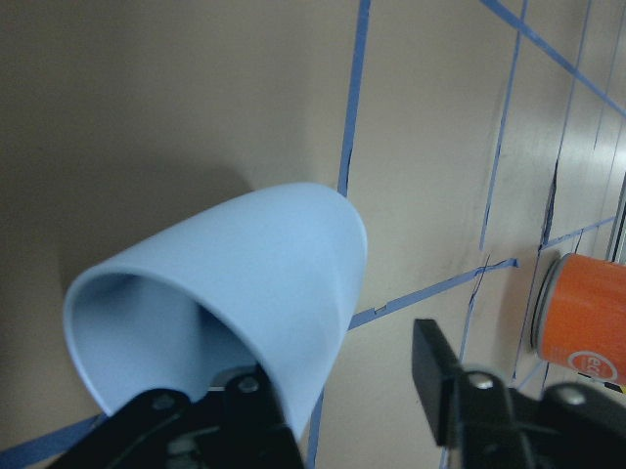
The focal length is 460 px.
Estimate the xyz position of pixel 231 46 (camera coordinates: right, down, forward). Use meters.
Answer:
(-0.036, -0.075, 0.184)

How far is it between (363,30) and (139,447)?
0.224 meters

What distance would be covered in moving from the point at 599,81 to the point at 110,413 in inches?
30.18

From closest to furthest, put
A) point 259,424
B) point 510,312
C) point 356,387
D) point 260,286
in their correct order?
point 259,424
point 260,286
point 356,387
point 510,312

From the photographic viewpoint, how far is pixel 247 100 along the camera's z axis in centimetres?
19.7

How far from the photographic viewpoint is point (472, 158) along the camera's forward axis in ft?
1.279

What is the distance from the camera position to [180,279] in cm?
11.1

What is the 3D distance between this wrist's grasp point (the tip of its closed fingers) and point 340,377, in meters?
0.158

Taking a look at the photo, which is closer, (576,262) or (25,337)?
(25,337)

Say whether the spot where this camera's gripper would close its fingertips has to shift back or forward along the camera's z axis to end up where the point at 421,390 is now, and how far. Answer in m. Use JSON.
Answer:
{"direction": "back", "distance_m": 0.020}

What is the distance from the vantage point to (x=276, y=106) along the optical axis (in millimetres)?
210

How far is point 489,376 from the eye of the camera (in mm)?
112

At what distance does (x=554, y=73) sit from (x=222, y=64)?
0.453 meters

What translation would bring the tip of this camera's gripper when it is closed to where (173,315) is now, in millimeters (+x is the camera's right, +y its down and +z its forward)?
(-64, -10, 2)

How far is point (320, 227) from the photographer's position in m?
0.164

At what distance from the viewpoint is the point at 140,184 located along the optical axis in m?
0.168

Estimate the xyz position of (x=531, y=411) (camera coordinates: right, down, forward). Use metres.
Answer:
(0.049, 0.042, 0.106)

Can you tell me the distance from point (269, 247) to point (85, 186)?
6.9 centimetres

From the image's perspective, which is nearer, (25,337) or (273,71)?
(25,337)

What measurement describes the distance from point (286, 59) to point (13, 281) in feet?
0.460

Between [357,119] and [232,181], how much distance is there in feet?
0.303

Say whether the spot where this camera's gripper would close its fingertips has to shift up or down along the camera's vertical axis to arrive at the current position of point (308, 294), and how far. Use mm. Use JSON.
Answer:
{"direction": "up", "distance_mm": 20}

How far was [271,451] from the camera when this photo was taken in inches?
3.17

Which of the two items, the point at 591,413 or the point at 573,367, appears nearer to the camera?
the point at 591,413

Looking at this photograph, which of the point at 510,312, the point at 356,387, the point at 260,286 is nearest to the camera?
the point at 260,286

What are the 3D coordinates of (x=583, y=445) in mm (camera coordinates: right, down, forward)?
(53, 43, 92)

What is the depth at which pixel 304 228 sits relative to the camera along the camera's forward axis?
156 millimetres
